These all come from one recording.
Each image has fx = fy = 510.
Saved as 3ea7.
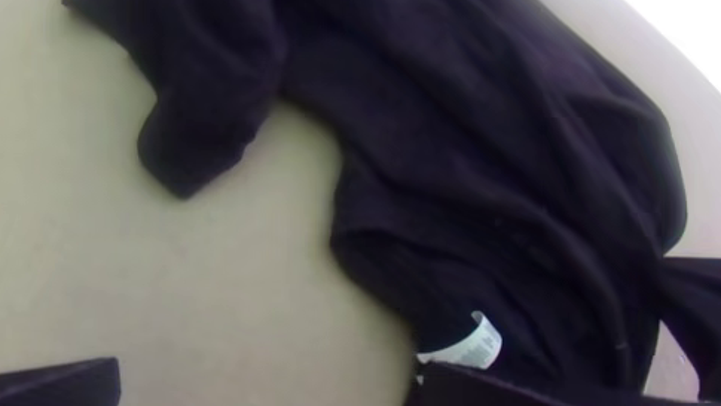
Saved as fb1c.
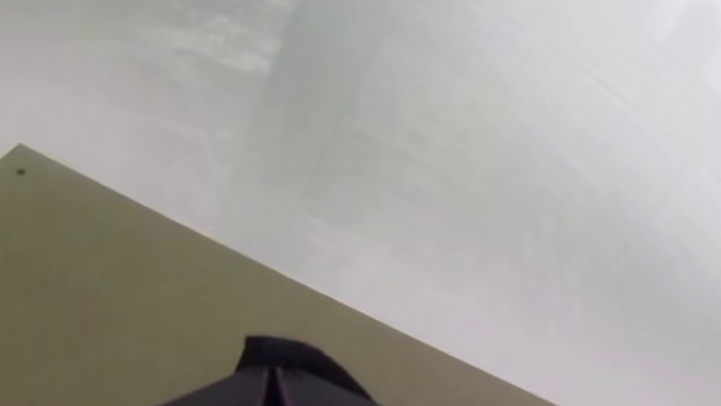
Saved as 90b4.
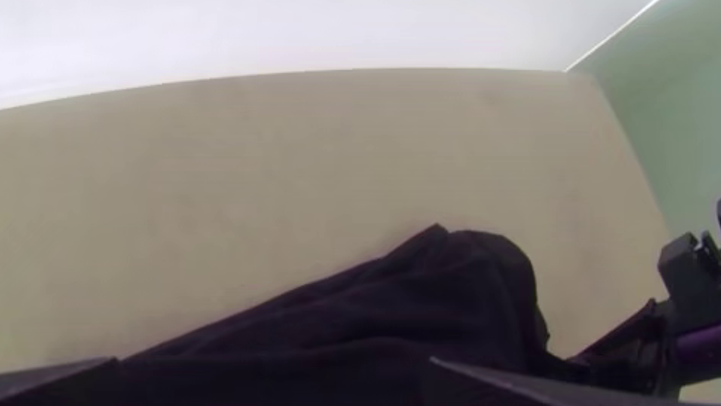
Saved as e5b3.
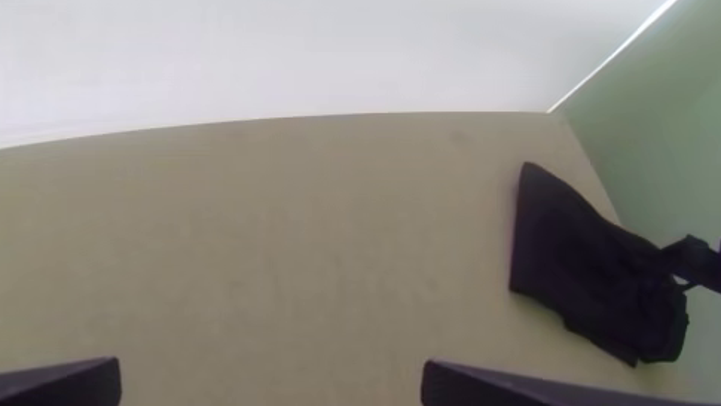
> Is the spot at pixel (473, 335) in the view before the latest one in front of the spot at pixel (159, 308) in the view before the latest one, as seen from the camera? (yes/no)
no
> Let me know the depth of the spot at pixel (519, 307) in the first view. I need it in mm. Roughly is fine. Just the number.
240
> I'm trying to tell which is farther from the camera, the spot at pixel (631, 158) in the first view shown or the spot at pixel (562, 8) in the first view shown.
spot at pixel (562, 8) in the first view shown
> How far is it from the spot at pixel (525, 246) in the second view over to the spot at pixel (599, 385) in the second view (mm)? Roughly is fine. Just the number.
228
